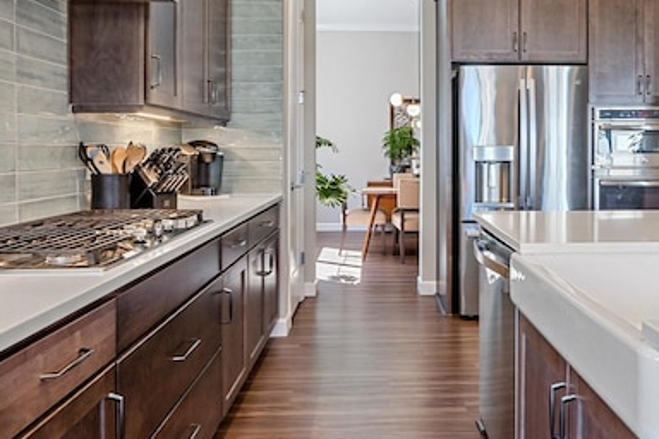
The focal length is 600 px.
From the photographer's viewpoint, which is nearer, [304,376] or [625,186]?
[304,376]

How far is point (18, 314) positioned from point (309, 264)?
3.78 m

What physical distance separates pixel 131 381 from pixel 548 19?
12.0 feet

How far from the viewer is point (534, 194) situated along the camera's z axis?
13.3 feet

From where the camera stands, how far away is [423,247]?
4.79 metres

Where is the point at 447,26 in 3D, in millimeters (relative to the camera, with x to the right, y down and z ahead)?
(825, -1357, 4086)

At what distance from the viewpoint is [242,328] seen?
2.77 meters

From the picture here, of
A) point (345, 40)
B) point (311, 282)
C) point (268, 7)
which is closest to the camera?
point (268, 7)

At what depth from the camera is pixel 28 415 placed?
42.7 inches

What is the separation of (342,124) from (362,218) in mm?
2132

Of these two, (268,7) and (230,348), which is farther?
(268,7)

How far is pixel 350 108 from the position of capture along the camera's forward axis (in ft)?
29.0

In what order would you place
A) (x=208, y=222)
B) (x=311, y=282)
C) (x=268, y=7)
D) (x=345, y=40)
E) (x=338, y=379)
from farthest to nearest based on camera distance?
(x=345, y=40)
(x=311, y=282)
(x=268, y=7)
(x=338, y=379)
(x=208, y=222)

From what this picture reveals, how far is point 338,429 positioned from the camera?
8.55 ft

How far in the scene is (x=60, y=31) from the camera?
99.7 inches

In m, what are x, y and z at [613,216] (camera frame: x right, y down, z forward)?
(1.10, -0.01, 2.23)

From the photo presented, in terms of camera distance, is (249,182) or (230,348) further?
(249,182)

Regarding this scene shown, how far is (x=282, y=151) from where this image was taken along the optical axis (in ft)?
12.4

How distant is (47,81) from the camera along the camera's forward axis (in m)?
2.42

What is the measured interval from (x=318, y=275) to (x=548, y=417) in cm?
425

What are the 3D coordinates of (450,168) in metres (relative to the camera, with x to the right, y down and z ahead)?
(0.86, -0.36, 4.22)

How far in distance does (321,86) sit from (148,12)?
20.6 ft

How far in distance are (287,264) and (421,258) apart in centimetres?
134
